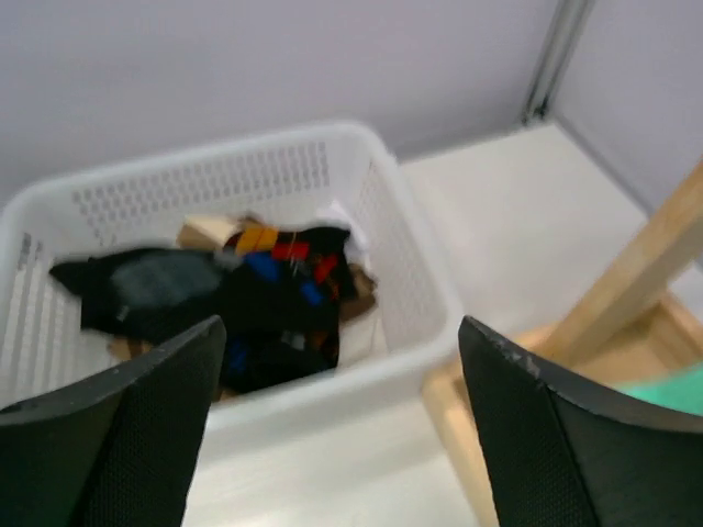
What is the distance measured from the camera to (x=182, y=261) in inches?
14.47

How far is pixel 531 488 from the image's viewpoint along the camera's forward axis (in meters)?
0.094

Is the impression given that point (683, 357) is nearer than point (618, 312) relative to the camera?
No

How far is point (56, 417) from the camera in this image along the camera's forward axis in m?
0.067

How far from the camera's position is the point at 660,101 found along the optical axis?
0.471 m

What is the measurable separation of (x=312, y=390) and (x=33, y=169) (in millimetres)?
419

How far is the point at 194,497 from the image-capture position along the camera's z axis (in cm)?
33.6

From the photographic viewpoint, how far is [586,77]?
1.822 feet

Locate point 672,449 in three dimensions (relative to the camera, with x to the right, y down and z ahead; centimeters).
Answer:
(4.1, 2.3, 5.4)

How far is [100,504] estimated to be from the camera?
0.075m

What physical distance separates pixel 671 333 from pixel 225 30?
503 mm

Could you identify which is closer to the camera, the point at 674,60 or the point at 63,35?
the point at 63,35

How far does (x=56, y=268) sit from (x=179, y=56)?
236 millimetres

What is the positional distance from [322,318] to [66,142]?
34.4 centimetres

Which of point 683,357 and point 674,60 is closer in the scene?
point 683,357

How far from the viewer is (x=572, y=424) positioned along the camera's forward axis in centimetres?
7.7

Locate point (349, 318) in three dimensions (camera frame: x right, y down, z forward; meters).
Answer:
(-0.001, 0.047, 0.389)
